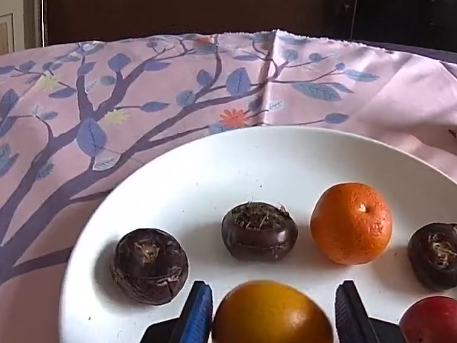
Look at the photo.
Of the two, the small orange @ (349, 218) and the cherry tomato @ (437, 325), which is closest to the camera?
the cherry tomato
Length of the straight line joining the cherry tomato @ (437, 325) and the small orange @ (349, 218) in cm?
approx. 7.2 centimetres
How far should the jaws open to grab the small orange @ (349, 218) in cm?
approx. 4.6 centimetres
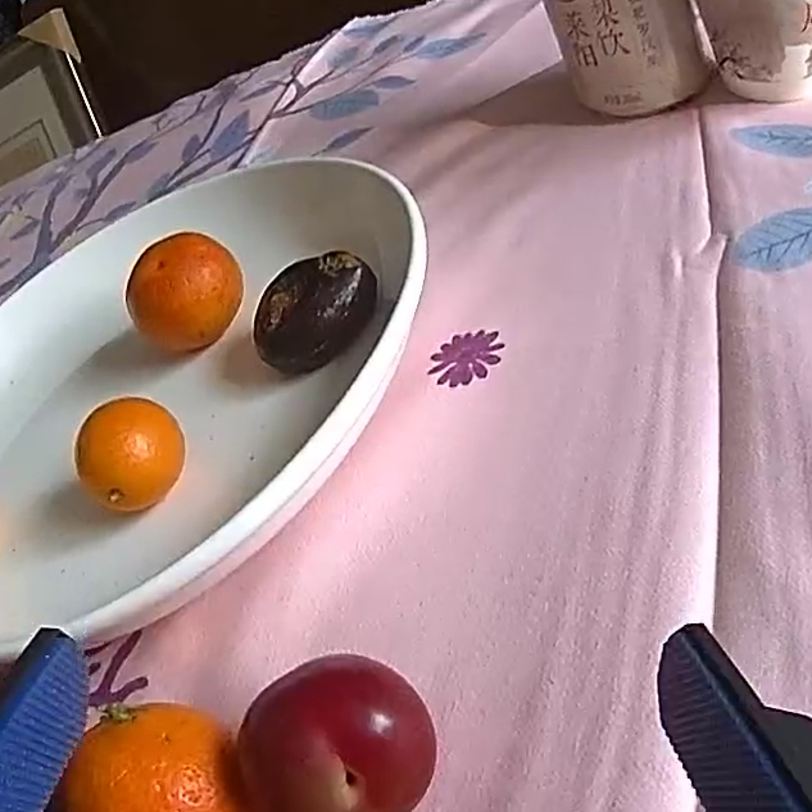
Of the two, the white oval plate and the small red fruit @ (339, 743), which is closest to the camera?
the small red fruit
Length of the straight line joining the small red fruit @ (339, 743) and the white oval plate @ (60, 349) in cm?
approx. 27.7 centimetres
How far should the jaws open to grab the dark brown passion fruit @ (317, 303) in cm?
approx. 4.7 centimetres
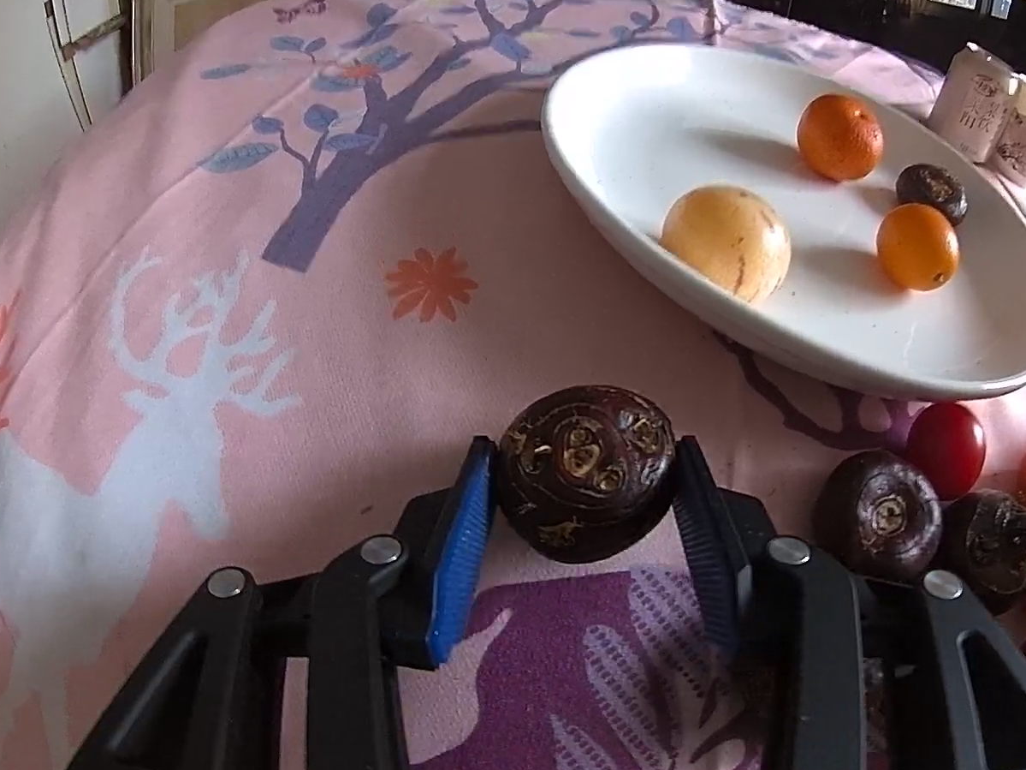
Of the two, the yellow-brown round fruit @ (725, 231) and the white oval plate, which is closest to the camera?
the yellow-brown round fruit
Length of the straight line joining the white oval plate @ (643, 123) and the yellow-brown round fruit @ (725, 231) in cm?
approx. 12.1 centimetres
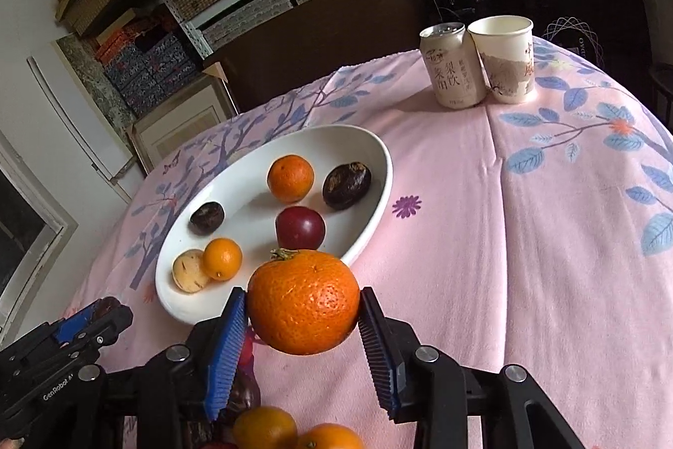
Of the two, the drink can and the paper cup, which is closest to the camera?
the paper cup
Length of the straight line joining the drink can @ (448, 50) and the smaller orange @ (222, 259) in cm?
approx. 29.9 centimetres
